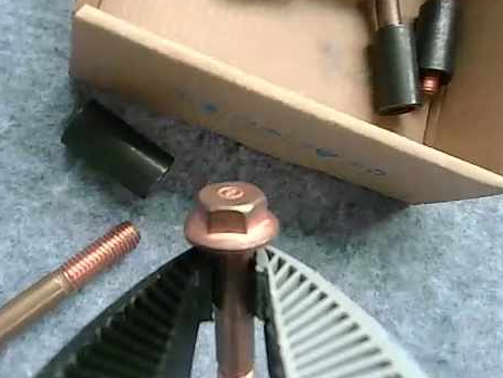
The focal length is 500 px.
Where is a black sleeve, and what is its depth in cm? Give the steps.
Position in the image: (115, 148)
Edge pixels: (70, 117), (158, 180)
Apparent span = √((158 - 70)² + (180 - 117)²) = 108 px
Real span ≈ 3.4 cm
Distance from the camera = focal length × real span / apparent span = 500 × 3.4 / 108 = 15.7 cm
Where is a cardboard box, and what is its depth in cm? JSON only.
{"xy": [279, 128], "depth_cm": 16.5}
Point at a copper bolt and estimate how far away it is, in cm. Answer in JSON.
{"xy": [232, 220], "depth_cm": 10.7}
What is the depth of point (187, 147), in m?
0.188
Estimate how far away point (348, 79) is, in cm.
21.5
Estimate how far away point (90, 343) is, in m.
0.090
